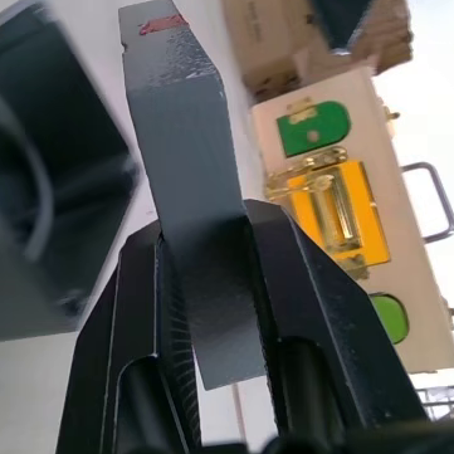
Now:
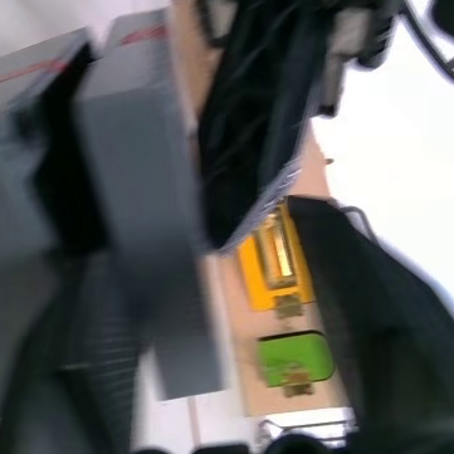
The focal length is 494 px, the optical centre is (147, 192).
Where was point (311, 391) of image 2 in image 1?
hidden
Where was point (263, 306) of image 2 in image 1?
hidden
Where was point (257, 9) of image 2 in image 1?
moved
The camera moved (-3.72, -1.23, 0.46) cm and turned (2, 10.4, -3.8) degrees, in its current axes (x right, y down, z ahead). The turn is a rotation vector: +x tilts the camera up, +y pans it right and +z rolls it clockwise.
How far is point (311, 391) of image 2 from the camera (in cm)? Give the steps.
Match in image 1: hidden, so can't triangulate
Estimated depth: about 47.0 cm
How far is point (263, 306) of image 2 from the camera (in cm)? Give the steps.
Match in image 1: hidden, so can't triangulate
Estimated depth: about 49.1 cm
